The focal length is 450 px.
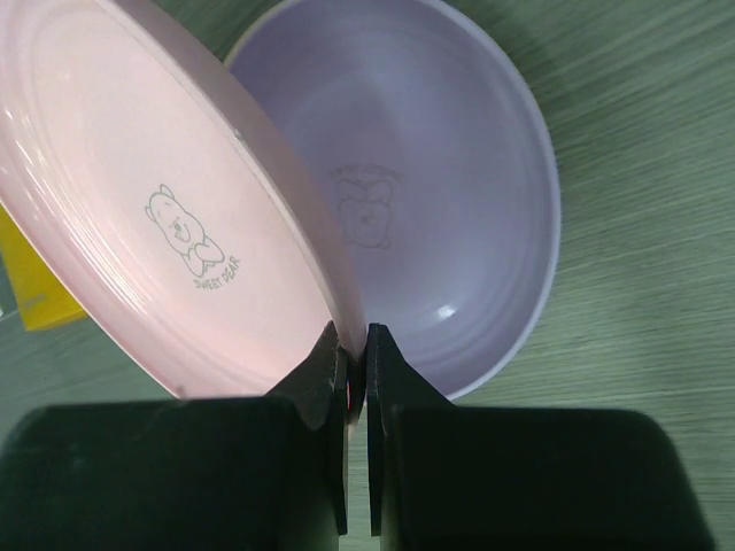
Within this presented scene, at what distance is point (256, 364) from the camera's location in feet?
0.680

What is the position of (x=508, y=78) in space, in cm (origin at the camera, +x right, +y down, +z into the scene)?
(5.9, -8.3, 19.0)

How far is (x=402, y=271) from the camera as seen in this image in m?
0.242

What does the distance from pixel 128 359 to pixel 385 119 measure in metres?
0.347

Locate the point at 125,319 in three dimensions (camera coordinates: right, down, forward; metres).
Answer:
(-0.126, 0.023, 0.232)

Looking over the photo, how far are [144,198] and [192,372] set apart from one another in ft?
0.304

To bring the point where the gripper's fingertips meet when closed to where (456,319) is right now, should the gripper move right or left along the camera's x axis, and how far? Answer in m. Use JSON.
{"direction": "right", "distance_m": 0.047}

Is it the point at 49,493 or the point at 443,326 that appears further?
the point at 443,326

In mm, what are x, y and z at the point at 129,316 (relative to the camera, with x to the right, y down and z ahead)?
(-125, 21, 232)

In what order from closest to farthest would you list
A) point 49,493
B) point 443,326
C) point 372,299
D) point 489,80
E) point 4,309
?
point 49,493 → point 489,80 → point 443,326 → point 372,299 → point 4,309

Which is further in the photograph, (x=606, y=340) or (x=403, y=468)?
(x=606, y=340)

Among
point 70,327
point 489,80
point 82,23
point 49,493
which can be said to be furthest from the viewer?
point 70,327

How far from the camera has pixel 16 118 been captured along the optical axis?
18.5cm

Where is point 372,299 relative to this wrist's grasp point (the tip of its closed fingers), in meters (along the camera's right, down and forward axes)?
(0.005, -0.004, 0.106)

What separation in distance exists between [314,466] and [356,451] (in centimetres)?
27.3

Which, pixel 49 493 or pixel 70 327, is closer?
pixel 49 493

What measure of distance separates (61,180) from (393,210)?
0.514 feet

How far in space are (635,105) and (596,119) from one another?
0.014 meters

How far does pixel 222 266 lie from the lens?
181 mm

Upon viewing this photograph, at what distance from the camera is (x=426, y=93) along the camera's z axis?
8.33 inches

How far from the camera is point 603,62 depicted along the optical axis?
175 mm

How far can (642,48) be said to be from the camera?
16.8 cm

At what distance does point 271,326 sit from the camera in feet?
0.606

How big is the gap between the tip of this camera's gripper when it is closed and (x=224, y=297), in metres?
0.075

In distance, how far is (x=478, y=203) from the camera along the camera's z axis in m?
0.214

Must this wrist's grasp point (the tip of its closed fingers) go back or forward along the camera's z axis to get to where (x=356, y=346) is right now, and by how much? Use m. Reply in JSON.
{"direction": "back", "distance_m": 0.028}

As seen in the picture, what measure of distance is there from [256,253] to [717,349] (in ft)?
0.636
